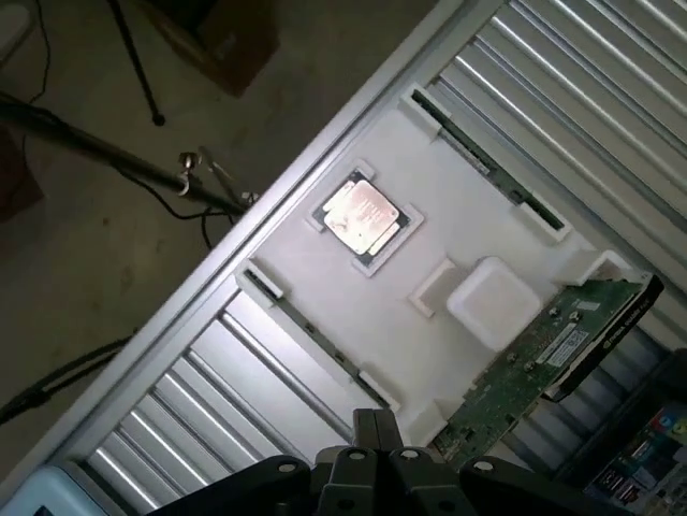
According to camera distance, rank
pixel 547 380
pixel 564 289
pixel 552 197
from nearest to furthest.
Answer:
pixel 547 380
pixel 564 289
pixel 552 197

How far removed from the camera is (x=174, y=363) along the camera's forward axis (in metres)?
0.323

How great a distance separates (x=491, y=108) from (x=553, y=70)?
0.177 feet

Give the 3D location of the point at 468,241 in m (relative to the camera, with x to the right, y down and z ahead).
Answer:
(0.090, -0.016, 0.303)

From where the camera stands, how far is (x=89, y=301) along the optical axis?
1.214 meters

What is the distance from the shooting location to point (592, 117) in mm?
310

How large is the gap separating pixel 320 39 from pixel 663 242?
3.718 ft

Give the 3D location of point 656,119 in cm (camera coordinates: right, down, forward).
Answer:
(23.0, -10.5, 30.6)

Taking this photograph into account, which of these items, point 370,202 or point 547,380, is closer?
point 547,380

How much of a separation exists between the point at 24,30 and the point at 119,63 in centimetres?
31.5

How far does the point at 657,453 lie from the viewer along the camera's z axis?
10.20 inches

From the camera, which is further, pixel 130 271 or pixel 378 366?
pixel 130 271

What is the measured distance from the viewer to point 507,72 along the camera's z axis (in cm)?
31.4

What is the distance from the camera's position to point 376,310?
305mm

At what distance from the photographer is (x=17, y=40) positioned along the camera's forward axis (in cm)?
125.7

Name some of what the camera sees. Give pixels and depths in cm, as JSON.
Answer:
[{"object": "fixture", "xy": [310, 275], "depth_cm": 31.0}, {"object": "white tray", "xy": [429, 203], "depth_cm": 30.5}, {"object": "processor", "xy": [365, 216], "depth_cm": 29.5}, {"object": "ribbed tabletop", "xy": [601, 87], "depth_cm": 31.0}, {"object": "ram", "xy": [490, 160], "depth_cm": 28.0}]

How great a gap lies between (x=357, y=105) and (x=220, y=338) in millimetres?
204

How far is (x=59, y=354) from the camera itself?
3.985ft
